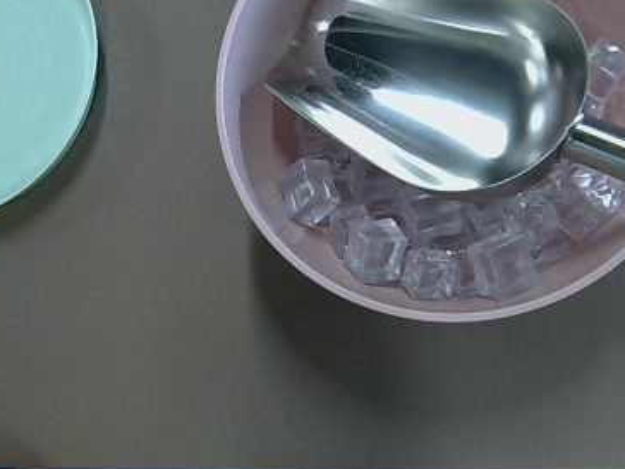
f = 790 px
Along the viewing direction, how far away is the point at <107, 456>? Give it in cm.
42.3
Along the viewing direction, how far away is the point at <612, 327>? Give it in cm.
39.7
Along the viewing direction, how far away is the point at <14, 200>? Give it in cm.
45.5
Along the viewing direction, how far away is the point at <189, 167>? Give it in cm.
44.4
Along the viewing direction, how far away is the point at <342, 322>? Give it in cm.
41.7
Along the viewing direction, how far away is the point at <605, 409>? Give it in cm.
39.0
